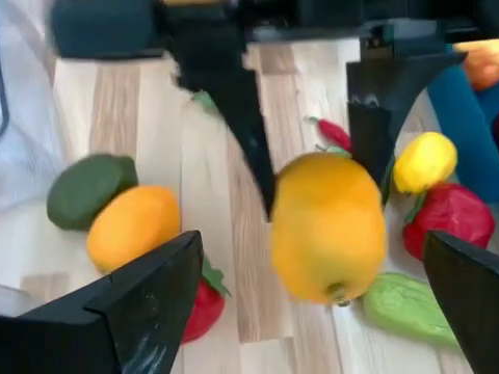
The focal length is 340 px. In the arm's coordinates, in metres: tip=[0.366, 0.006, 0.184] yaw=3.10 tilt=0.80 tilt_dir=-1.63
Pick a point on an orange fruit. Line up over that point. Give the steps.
Orange fruit: pixel (330, 248)
Spot straight below the gripper: (307, 266)
Gap right in the picture ≈ 0.008 m
Gap up in the picture ≈ 0.006 m
Picture right, in the arm's axes = (cos(yaw), sin(yaw)) = (cos(3.10), sin(3.10)) = (-0.999, 0.042)
Picture up, in the arm's axes = (-sin(yaw), cos(yaw)) = (-0.042, -0.999)
Move = gap right × picture right + gap up × picture up = 0.008 × (-0.999, 0.042) + 0.006 × (-0.042, -0.999) = (-0.008, -0.006) m
Target = tip + move = (0.366, 0.006) + (-0.008, -0.006) = (0.358, 0.000) m
Length of the move = √((-0.008)² + (-0.006)²) = 0.010 m
Lined up already (within 0.02 m)? 0.010 < 0.02, so yes
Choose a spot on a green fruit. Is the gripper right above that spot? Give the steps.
Green fruit: pixel (101, 176)
Spot straight below the gripper: (307, 266)
Gap right in the picture ≈ -0.155 m
Gap up in the picture ≈ 0.096 m
Picture right, in the arm's axes = (cos(yaw), sin(yaw)) = (cos(3.10), sin(3.10)) = (-0.999, 0.042)
Picture up, in the arm's axes = (-sin(yaw), cos(yaw)) = (-0.042, -0.999)
Move = gap right × picture right + gap up × picture up = -0.155 × (-0.999, 0.042) + 0.096 × (-0.042, -0.999) = (0.151, -0.102) m
Target = tip + move = (0.366, 0.006) + (0.151, -0.102) = (0.517, -0.096) m
Length of the move = √(0.151² + (-0.102)²) = 0.182 m
Lined up (within 0.02 m)? 0.182 ≥ 0.02, so no
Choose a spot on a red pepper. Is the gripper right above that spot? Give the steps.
Red pepper: pixel (449, 211)
Spot straight below the gripper: (307, 266)
Gap right in the picture ≈ 0.116 m
Gap up in the picture ≈ 0.064 m
Picture right, in the arm's axes = (cos(yaw), sin(yaw)) = (cos(3.10), sin(3.10)) = (-0.999, 0.042)
Picture up, in the arm's axes = (-sin(yaw), cos(yaw)) = (-0.042, -0.999)
Move = gap right × picture right + gap up × picture up = 0.116 × (-0.999, 0.042) + 0.064 × (-0.042, -0.999) = (-0.119, -0.059) m
Target = tip + move = (0.366, 0.006) + (-0.119, -0.059) = (0.247, -0.053) m
Length of the move = √((-0.119)² + (-0.059)²) = 0.133 m
Lined up (within 0.02 m)? 0.133 ≥ 0.02, so no
